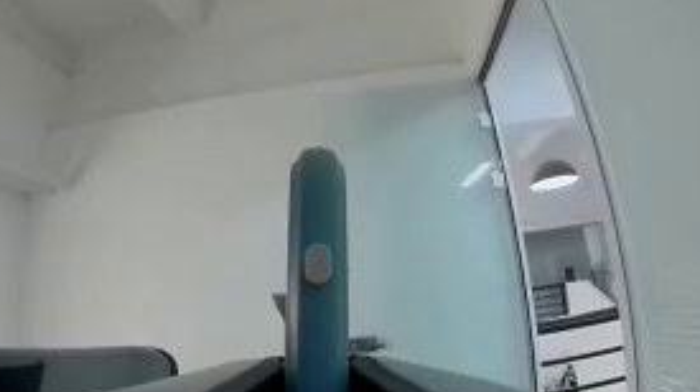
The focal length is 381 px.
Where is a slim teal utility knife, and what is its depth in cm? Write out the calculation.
Location: (316, 347)
Opposite edges: (286, 357), (350, 357)
Size in the image = 350 - 286 = 64 px
Actual size ≈ 1.6 cm
Depth = focal length × actual size / size in the image = 381 × 1.6 / 64 = 9.5 cm
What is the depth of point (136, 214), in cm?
224.9
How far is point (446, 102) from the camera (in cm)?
212.4
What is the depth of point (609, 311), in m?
1.876
